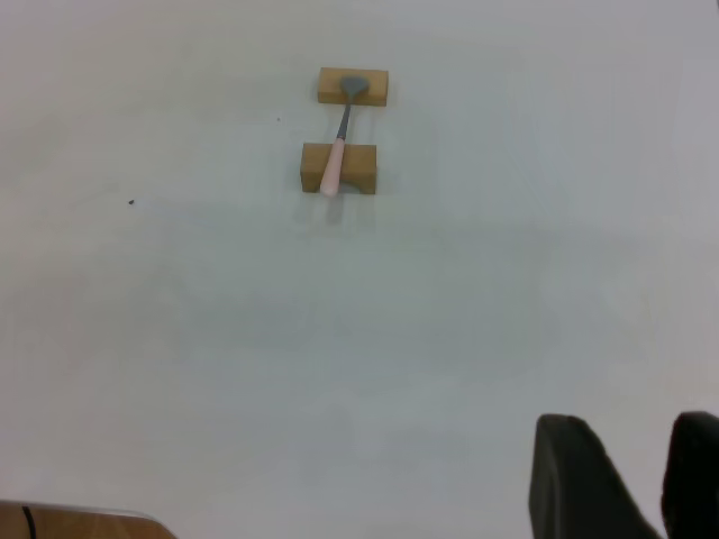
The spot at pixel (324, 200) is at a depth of 56.1 centimeters.
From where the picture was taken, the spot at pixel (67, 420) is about 47.4 centimeters away.
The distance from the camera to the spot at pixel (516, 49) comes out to 64.1 centimeters.
